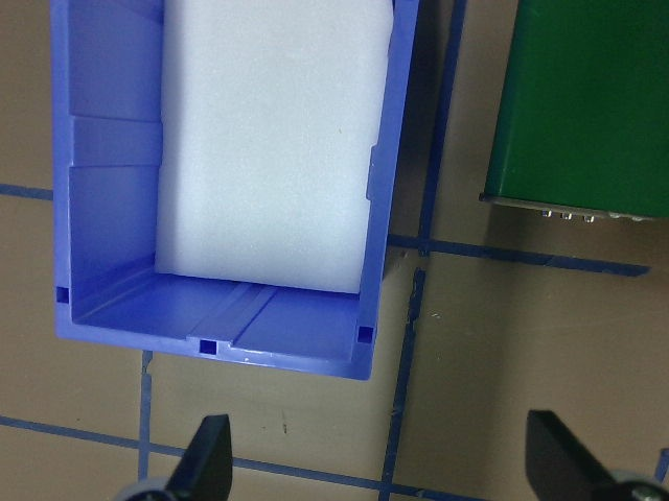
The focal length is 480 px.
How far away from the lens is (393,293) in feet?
1.38

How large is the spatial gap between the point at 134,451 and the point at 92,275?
24.9cm

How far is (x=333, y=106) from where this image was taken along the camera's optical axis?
1.197 ft

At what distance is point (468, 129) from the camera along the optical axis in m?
0.39

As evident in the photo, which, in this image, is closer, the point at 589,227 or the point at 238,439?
the point at 589,227

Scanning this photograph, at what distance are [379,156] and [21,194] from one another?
0.36m

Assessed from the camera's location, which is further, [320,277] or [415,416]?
[415,416]

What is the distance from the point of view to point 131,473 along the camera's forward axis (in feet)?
1.60

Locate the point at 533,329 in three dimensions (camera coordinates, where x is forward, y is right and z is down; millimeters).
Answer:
(411, 166, 67)

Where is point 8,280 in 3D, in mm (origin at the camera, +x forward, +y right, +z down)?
(458, -313, 28)

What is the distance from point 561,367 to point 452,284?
12.0cm

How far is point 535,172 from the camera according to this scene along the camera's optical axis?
318 millimetres

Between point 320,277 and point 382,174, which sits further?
point 320,277

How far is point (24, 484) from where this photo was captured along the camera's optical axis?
506mm

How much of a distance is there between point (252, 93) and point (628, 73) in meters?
0.26

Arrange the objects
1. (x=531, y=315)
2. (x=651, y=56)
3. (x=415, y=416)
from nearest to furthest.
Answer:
1. (x=651, y=56)
2. (x=531, y=315)
3. (x=415, y=416)

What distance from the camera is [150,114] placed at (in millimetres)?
363

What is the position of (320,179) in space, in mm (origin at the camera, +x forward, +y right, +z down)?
(376, -14, -56)

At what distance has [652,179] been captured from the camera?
31.2 cm

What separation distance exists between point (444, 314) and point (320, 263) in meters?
0.12

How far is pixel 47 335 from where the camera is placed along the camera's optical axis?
466 mm

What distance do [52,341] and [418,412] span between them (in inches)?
13.97

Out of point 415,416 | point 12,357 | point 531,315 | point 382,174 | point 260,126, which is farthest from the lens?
point 12,357
